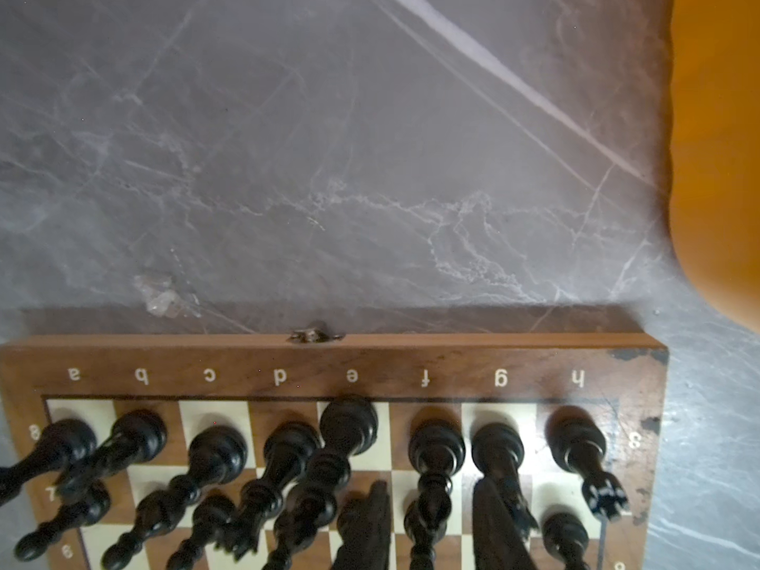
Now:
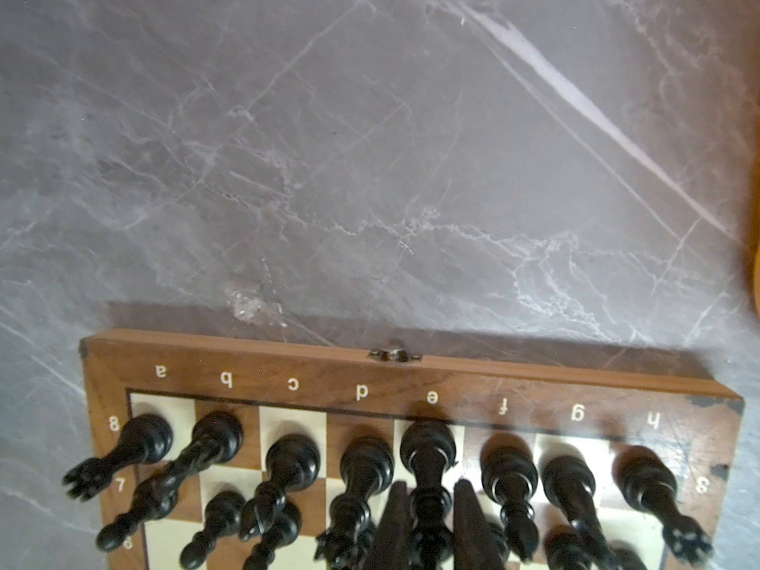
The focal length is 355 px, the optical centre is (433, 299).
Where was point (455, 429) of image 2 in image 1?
[379, 405]
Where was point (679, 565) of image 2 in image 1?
[620, 523]
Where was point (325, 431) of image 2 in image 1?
[249, 420]
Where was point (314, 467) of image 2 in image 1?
[238, 457]
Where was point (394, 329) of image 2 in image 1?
[314, 310]
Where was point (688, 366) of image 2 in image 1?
[616, 321]
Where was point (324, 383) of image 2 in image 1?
[241, 371]
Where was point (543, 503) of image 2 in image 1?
[474, 472]
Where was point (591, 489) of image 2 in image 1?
[517, 454]
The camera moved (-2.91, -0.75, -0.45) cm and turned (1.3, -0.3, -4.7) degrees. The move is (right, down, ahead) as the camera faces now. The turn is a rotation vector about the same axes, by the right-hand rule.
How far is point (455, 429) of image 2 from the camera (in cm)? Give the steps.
Match in image 1: (379, 405)
Lens distortion: small, but non-square pixels can throw off triangulation
Depth by eye ~ 12.7 cm
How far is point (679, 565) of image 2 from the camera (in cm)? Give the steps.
Match in image 1: (620, 523)
Lens distortion: small, but non-square pixels can throw off triangulation
Depth by eye ~ 13.1 cm
